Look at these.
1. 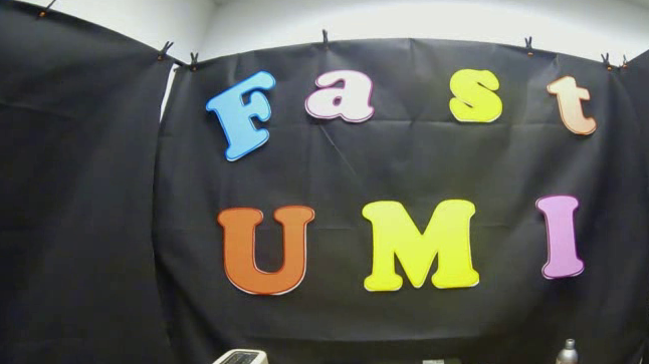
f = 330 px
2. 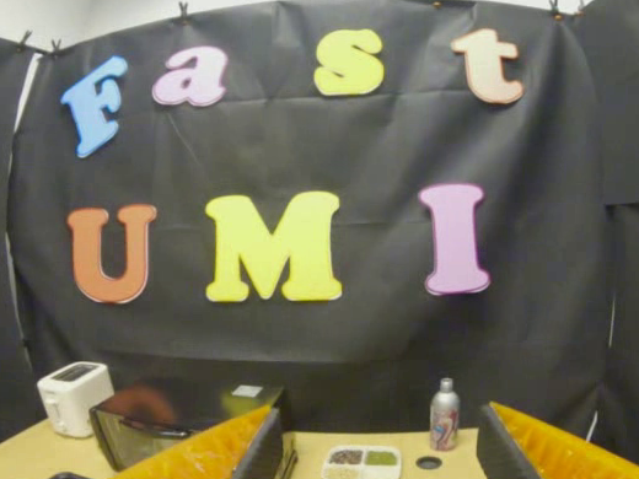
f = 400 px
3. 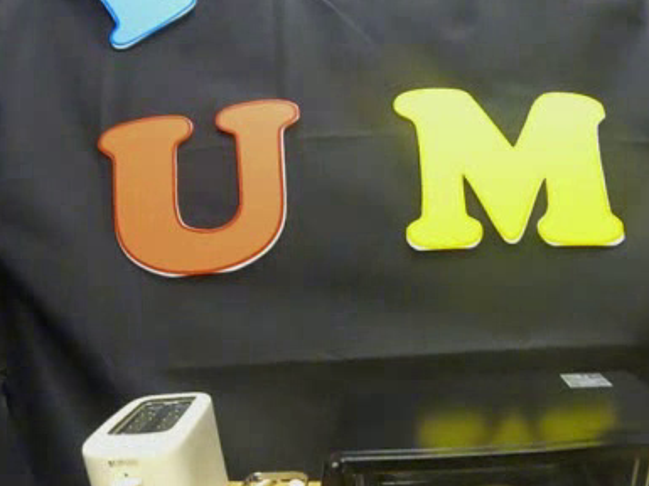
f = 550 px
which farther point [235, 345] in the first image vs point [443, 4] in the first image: Point [443, 4] in the first image.
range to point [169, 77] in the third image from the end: 111 centimeters.
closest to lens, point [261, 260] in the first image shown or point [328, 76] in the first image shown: Point [261, 260] in the first image shown.
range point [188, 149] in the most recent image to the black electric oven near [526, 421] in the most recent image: 63 centimeters.
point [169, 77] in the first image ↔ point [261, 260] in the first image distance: 89 centimeters.
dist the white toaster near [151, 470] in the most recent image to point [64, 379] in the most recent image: 39 centimeters.
